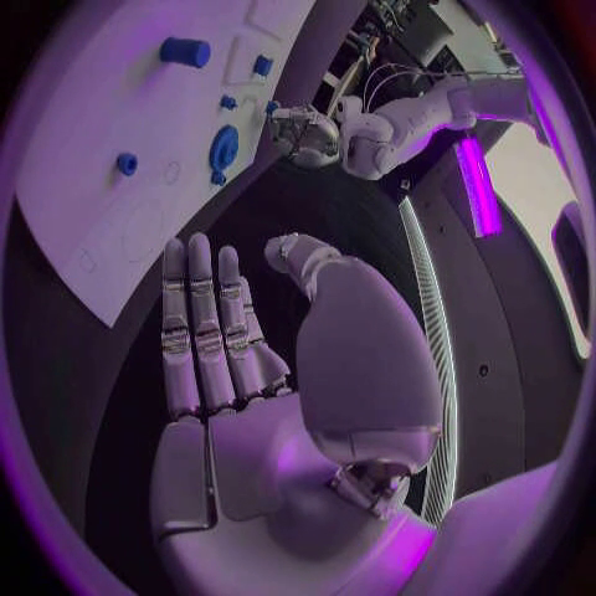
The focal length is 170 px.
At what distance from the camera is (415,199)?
1.888 meters

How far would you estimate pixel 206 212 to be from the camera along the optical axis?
0.277 metres

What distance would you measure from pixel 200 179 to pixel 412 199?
2.800 m

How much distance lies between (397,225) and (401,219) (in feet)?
1.093

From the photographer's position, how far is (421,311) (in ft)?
4.056

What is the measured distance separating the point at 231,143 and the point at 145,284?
20.4cm

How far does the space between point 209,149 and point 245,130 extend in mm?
97

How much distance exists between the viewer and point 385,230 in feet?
5.098

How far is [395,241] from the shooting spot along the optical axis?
1579mm

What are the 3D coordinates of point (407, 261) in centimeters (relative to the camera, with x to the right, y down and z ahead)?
(124.4, -32.5, 154.8)

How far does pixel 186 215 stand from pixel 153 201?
81 mm

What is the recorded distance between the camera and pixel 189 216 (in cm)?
21.6

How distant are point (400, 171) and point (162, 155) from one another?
2.989 meters

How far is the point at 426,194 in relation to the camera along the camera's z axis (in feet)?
5.566

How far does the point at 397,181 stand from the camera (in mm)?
2082

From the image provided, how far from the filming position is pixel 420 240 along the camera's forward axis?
1554 millimetres

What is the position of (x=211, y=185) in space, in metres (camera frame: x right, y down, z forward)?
(-0.135, -0.150, 0.234)

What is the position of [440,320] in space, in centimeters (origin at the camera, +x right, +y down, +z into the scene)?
(117.2, 14.3, 102.3)
